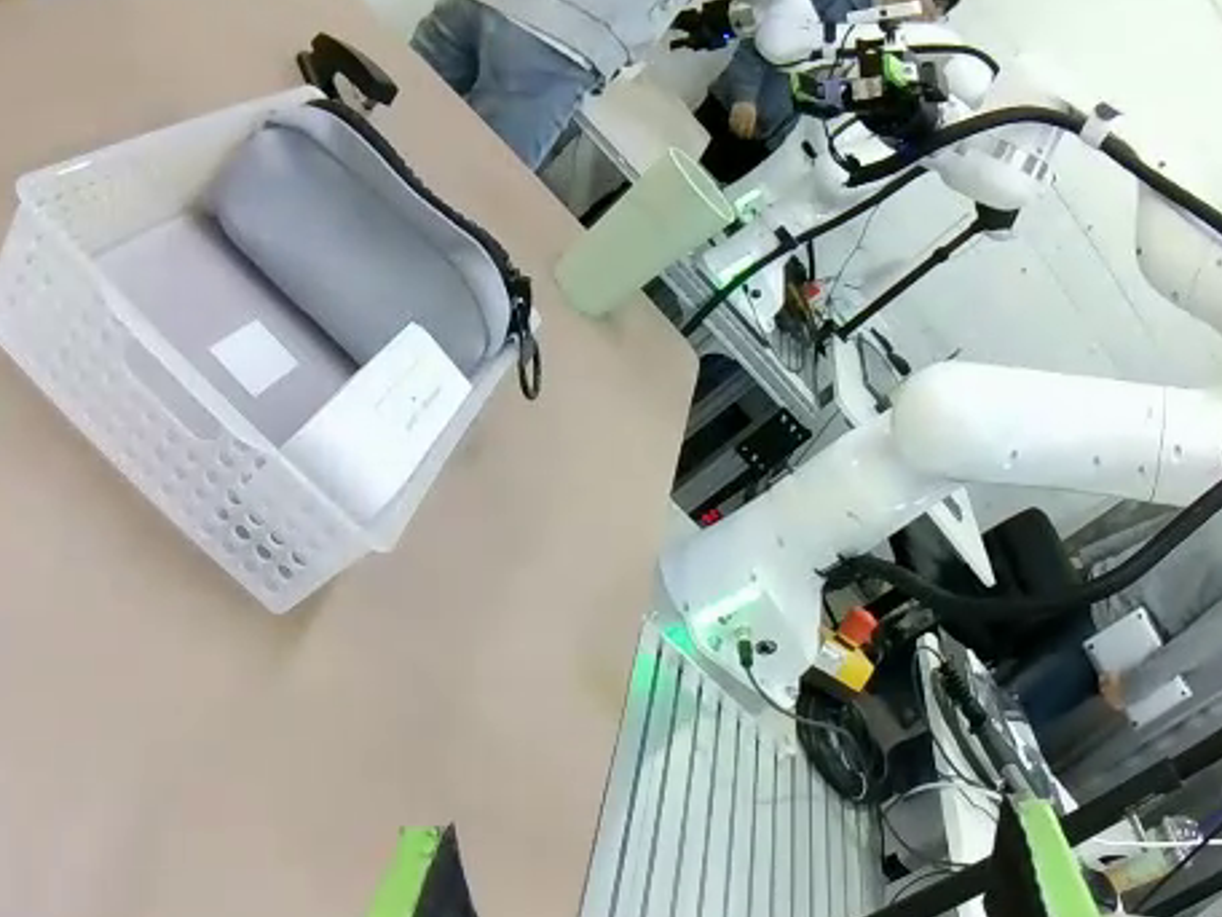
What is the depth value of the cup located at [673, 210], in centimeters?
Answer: 83.3 centimeters
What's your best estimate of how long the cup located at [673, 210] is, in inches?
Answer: 6.9 inches
